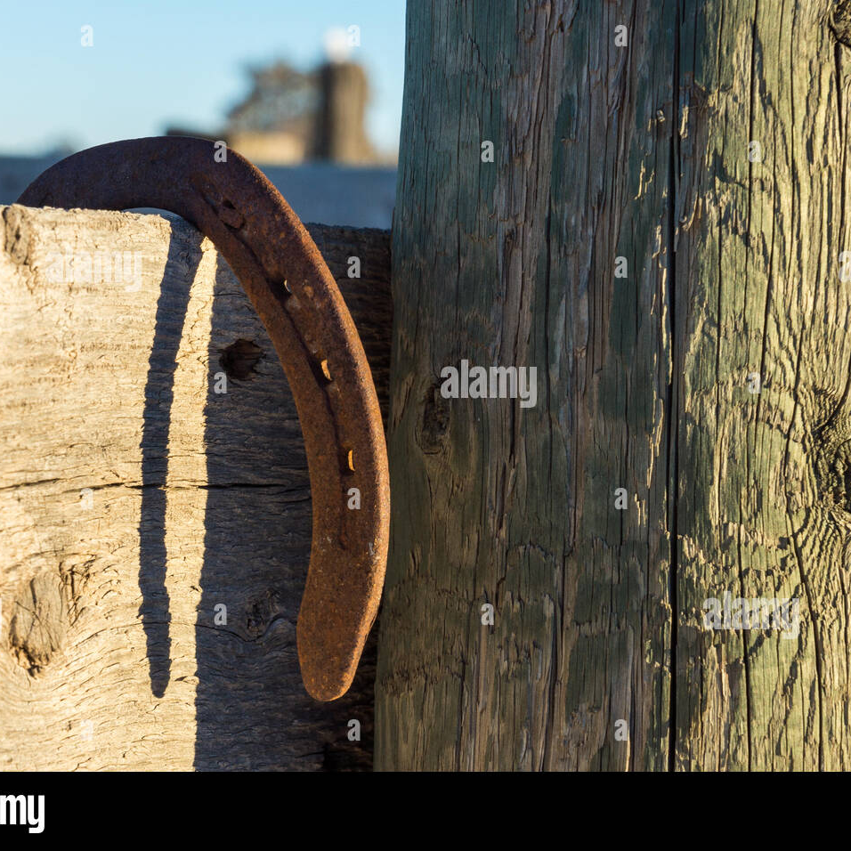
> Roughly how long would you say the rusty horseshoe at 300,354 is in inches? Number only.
5.6
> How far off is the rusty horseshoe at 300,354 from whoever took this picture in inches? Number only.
11.9
